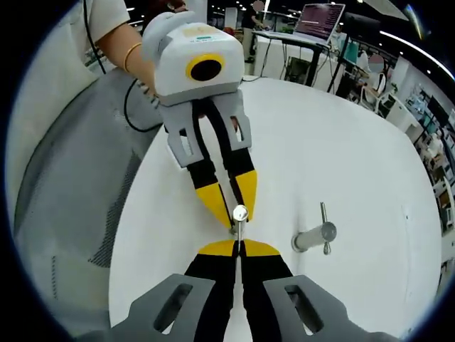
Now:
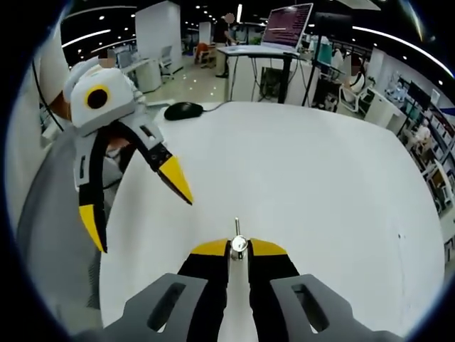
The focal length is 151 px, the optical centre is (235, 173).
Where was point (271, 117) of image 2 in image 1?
[302, 96]
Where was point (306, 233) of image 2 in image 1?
[333, 185]
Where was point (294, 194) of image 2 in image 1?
[323, 154]
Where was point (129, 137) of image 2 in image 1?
moved
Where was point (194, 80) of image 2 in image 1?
hidden
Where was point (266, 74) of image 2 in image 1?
[292, 64]
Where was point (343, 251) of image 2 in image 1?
[362, 209]
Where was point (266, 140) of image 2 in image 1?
[299, 110]
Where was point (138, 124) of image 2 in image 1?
moved
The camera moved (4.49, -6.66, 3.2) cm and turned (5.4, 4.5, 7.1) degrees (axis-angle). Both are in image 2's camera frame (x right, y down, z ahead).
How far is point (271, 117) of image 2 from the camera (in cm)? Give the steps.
Match in image 1: (302, 96)
Lens distortion: too large to triangulate
Depth ≈ 38.1 cm
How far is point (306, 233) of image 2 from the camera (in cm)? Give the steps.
Match in image 1: (333, 185)
Lens distortion: too large to triangulate
Depth ≈ 19.0 cm
